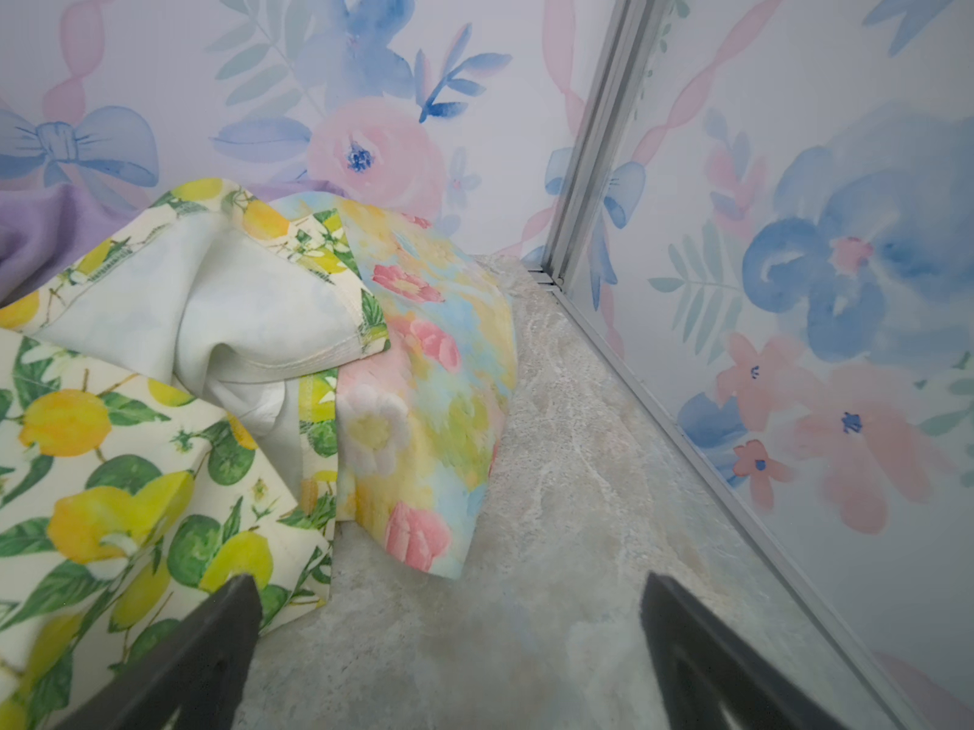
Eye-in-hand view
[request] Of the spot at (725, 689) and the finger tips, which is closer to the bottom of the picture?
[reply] The spot at (725, 689).
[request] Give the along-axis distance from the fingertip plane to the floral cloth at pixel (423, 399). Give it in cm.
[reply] Approximately 11.7 centimeters.
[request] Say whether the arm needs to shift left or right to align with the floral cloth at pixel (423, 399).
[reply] Left.
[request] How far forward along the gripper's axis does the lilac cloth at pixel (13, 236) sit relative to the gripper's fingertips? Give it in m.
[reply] Approximately 0.163 meters.
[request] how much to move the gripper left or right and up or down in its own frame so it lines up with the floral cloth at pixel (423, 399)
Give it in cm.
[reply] 1.2 centimeters to the left, 2.1 centimeters down.
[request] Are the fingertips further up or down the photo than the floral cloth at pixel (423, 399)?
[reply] Down.
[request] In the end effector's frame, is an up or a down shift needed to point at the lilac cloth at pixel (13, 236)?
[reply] Up.
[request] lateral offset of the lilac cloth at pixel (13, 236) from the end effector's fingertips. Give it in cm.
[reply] 23.0 centimeters to the left.
